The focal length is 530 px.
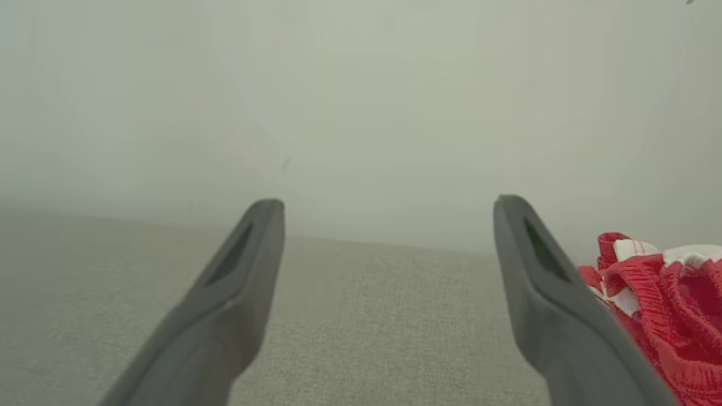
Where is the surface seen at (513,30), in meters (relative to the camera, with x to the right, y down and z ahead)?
(0.147, -0.167, 0.495)

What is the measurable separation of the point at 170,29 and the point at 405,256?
1.127 feet

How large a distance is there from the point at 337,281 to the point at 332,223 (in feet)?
0.727

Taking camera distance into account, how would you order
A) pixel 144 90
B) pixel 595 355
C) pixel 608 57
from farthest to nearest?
pixel 144 90 > pixel 608 57 > pixel 595 355

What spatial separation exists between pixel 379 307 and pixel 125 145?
403 mm

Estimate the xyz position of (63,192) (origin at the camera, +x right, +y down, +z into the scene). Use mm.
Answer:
(-361, -13, 668)

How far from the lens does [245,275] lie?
9.0 cm

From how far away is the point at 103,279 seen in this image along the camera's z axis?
1.297ft

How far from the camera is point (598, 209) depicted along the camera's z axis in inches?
21.86

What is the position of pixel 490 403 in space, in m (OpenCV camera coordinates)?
(0.073, 0.114, 0.292)

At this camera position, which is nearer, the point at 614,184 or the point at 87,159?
the point at 614,184

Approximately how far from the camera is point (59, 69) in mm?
599

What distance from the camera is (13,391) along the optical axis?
0.973 ft

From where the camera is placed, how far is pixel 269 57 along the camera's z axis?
0.551 m

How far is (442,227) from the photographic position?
0.598 meters

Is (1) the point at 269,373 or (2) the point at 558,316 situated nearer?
(2) the point at 558,316

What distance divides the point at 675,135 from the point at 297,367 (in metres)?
0.437

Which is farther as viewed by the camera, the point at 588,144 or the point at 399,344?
the point at 588,144

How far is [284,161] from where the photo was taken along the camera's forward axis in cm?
59.8

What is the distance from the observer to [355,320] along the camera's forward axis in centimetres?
35.7

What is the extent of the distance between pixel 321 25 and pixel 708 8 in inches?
14.42

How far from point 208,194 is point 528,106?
37.6cm

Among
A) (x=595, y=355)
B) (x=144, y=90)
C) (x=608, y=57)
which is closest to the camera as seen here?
(x=595, y=355)
